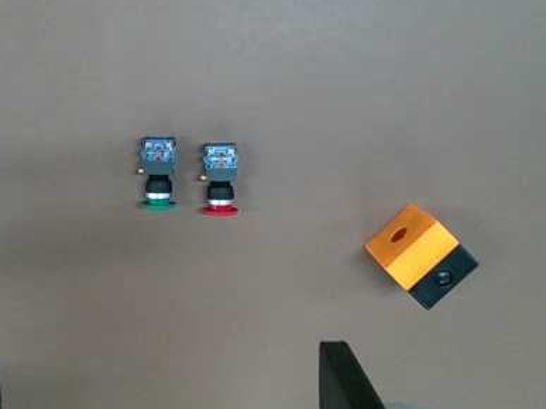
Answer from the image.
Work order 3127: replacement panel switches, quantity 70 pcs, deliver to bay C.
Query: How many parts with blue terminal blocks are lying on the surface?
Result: Two
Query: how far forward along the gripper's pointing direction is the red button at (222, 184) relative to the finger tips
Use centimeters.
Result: Close to 42.7 cm.
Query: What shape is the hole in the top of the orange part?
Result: Round, like an oval
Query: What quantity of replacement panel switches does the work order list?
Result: The work order lists 70 pcs of replacement panel switches.
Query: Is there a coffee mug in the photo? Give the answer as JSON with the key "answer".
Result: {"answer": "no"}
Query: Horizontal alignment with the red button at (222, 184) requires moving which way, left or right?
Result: Right, as far as I can tell.
